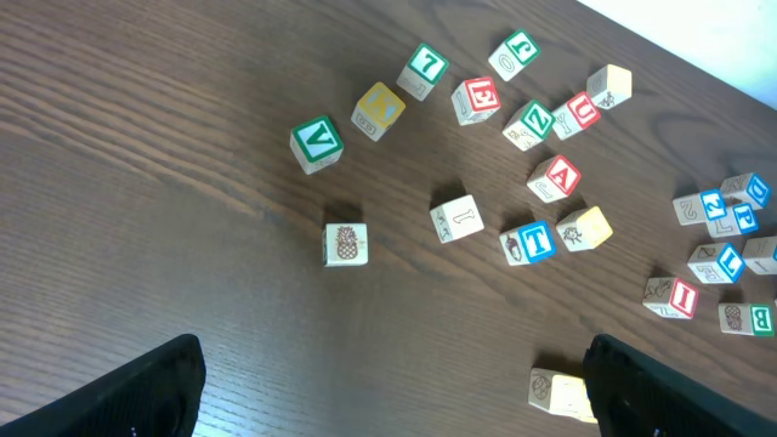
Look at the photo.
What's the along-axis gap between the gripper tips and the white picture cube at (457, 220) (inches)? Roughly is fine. Approximately 8 inches
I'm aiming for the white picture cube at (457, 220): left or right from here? Right
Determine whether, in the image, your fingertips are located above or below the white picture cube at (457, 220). Below
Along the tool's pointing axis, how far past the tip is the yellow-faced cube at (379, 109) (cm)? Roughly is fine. Approximately 25 centimeters
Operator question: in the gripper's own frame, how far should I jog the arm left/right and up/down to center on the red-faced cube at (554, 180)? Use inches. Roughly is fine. Right 6 inches, down 2 inches
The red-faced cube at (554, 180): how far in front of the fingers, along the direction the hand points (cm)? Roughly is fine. Approximately 26 centimeters
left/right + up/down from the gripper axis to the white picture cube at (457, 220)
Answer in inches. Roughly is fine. Right 2 inches, down 3 inches
